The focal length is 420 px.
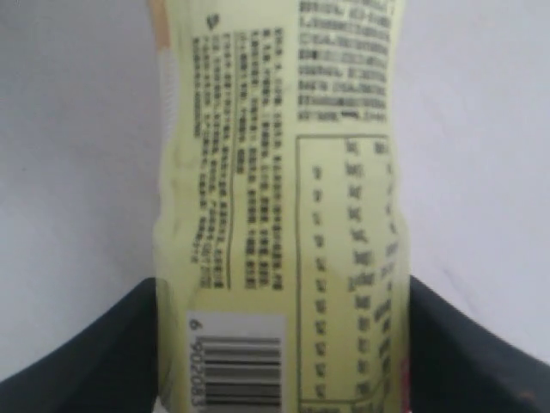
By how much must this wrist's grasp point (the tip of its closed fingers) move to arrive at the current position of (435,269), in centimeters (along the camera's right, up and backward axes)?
(6.3, 0.2, -5.2)

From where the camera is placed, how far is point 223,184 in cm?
7.7

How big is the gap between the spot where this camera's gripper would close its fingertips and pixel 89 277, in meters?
0.082

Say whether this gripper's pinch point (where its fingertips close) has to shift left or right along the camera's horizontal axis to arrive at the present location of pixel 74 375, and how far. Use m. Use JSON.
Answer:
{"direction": "left", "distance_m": 0.034}

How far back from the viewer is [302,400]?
0.211 ft

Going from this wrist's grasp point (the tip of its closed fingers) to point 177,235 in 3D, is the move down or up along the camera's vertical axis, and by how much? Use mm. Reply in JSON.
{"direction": "up", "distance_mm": 25}

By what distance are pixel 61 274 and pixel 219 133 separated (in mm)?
115

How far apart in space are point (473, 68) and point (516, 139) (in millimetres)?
33

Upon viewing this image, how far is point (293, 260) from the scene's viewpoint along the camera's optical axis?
7.3 cm

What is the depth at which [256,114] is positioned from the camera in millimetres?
76

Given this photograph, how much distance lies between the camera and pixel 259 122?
76 millimetres

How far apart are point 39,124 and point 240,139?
11.3 cm

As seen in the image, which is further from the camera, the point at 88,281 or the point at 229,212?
the point at 88,281

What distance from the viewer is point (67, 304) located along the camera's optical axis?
16.1 cm

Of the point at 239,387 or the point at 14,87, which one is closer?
the point at 239,387

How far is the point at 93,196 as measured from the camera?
0.159 metres

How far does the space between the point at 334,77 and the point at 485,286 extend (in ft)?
0.446

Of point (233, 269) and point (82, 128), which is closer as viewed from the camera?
point (233, 269)

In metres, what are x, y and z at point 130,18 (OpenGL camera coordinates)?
(-0.052, 0.063, -0.156)

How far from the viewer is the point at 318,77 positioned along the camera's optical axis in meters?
0.076

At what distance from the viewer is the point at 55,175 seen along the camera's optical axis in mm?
158

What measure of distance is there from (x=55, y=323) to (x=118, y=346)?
0.098m

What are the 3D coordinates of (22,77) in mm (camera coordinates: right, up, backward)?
(-91, 40, -155)

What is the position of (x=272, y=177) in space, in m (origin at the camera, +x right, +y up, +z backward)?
(0.000, 0.002, -0.075)
